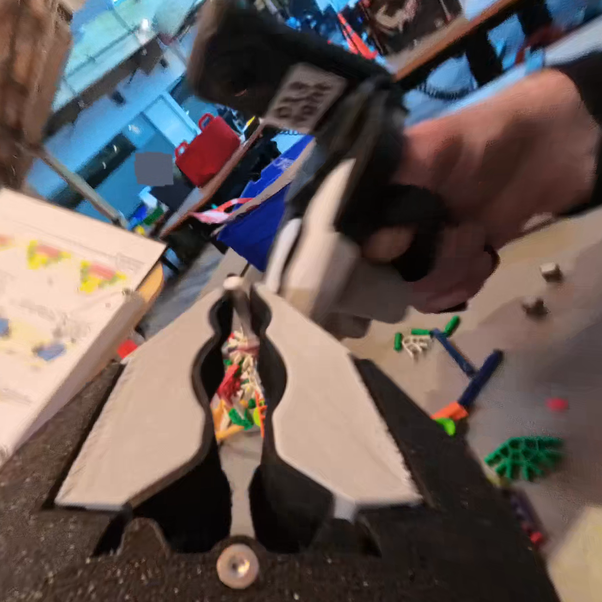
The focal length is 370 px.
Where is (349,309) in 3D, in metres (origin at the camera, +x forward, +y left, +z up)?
(0.164, -0.019, -0.005)

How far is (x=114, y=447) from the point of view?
6.6cm

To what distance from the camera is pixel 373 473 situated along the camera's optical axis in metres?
0.068

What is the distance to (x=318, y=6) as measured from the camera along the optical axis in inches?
202.07

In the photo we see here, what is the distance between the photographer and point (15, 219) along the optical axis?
46.4cm

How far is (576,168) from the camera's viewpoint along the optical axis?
0.723 feet

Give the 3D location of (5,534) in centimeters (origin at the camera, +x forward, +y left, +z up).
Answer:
(4.9, 4.6, -3.7)

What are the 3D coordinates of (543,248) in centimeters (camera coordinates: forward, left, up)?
(31.9, -17.9, 3.6)

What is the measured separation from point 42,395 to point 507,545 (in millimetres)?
399

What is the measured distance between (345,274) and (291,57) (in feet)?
0.379

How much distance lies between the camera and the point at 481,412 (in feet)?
0.829

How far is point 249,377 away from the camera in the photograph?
11.00 inches

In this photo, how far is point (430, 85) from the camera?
1881mm

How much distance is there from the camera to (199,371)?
88 mm
